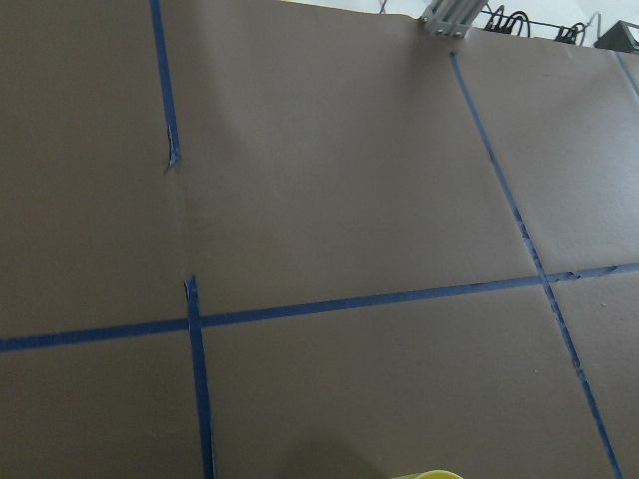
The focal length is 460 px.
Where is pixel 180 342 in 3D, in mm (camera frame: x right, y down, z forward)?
(-100, 72, 334)

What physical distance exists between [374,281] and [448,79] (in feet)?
0.916

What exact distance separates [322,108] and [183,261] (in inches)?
8.27

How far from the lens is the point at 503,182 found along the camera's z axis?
1.655ft

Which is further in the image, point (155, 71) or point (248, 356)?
point (155, 71)

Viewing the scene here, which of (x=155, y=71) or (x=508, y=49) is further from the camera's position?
(x=508, y=49)

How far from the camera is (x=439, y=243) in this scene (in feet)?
1.456

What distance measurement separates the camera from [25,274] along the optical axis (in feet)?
1.039

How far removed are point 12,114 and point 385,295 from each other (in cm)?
33.1

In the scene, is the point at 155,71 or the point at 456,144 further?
the point at 456,144

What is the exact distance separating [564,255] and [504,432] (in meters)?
0.206

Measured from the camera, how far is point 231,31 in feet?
1.498

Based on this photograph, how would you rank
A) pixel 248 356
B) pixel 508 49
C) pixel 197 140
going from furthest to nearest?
pixel 508 49 → pixel 197 140 → pixel 248 356

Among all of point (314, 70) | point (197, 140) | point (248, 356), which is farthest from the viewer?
point (314, 70)

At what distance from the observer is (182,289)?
1.141 ft

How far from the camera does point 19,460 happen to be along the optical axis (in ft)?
0.911

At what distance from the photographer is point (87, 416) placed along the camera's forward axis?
0.977 ft

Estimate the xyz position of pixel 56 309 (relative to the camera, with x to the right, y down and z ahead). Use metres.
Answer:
(-0.179, 0.046, 0.315)

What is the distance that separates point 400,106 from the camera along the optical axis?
49.5 centimetres

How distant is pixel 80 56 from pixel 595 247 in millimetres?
547

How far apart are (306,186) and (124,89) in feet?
0.573

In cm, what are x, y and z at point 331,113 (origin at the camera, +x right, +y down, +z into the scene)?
(1.2, -12.8, 46.0)

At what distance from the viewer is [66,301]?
12.55 inches
